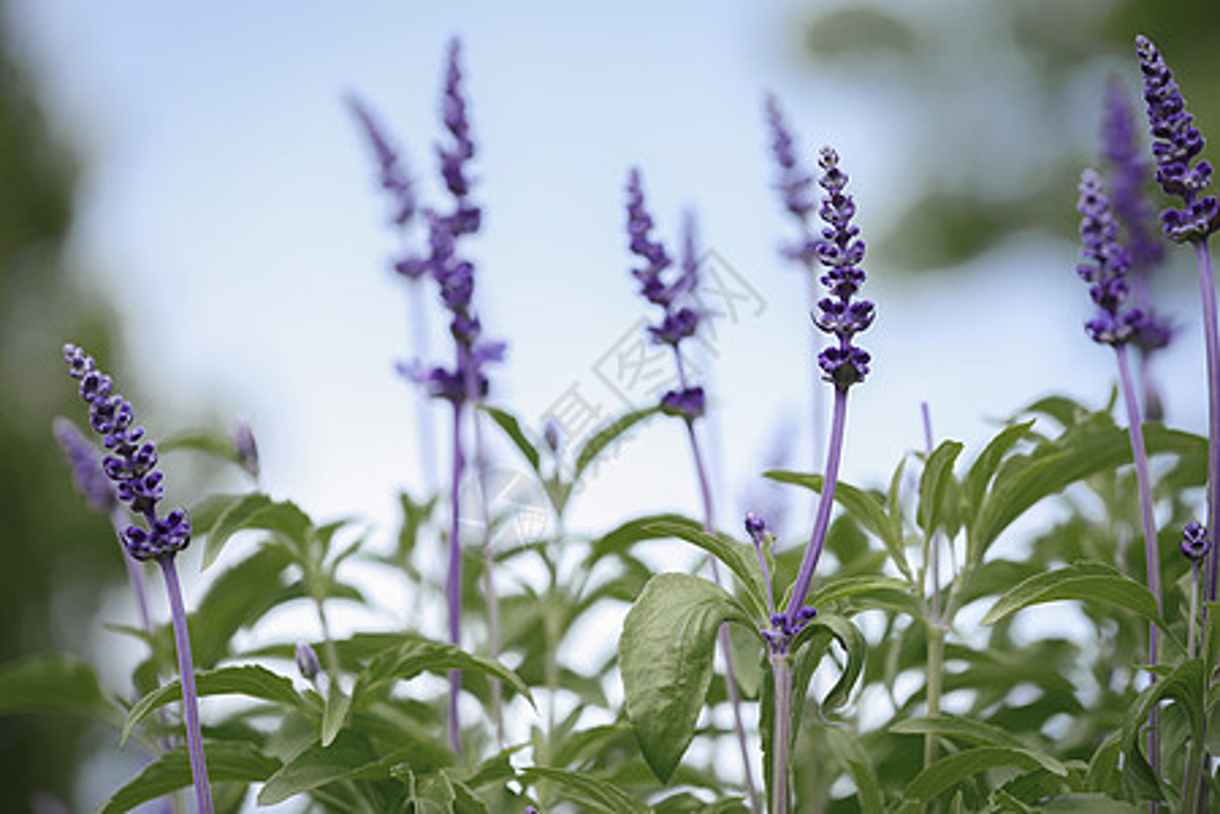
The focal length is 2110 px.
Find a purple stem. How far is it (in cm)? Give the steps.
Position in the image: (1148, 530)
Opposite edges: (1121, 345), (1159, 763)
Apparent size = √((1159 - 1121)² + (763 - 345)²) = 420 px
Physical size ≈ 12.6 cm
Distance from the camera = focal length · physical size / apparent size = 2110 · 12.6 / 420 = 63.3 cm
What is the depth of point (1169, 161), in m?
0.622
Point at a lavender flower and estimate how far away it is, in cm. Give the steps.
Position in the image: (1134, 210)
Opposite edges: (1112, 82), (1156, 348)
Apparent size = √((1156 - 1112)² + (348 - 82)²) = 270 px
Physical size ≈ 10.6 cm
Distance from the camera = focal length · physical size / apparent size = 2110 · 10.6 / 270 = 82.8 cm
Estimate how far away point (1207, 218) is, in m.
0.618
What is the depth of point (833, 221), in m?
0.573
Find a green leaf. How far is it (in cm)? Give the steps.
Position in the image: (671, 663)
Opposite edges: (654, 771), (687, 576)
Apparent size = √((687 - 654)² + (771 - 576)²) = 198 px
Physical size ≈ 5.3 cm
Distance from the camera = focal length · physical size / apparent size = 2110 · 5.3 / 198 = 56.5 cm
